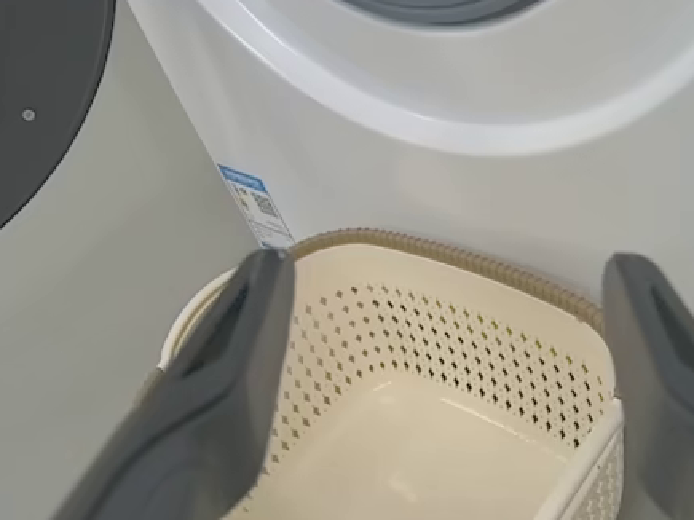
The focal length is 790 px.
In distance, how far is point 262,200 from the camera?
688 mm

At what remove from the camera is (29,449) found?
0.69 metres

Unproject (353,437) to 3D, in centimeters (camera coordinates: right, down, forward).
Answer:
(0.8, 13.0, 60.1)

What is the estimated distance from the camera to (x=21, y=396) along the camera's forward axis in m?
0.74

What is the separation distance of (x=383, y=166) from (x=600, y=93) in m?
0.18

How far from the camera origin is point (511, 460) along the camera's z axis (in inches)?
21.26

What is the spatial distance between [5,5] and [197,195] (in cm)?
44.5

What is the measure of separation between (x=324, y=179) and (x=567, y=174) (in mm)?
225

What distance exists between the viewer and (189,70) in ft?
2.00

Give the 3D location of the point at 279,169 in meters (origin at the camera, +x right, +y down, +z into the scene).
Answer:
(-0.051, -0.072, 0.627)

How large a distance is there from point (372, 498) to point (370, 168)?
22.4 centimetres

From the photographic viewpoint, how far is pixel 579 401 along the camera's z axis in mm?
474

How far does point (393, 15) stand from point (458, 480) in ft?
1.02

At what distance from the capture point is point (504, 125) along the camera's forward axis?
429 millimetres

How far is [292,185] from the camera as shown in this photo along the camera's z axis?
0.63 m

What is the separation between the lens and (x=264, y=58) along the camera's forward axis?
52.4cm

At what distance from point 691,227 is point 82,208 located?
0.78 metres

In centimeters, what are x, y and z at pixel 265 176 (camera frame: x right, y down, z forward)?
(-6.4, -6.9, 64.8)
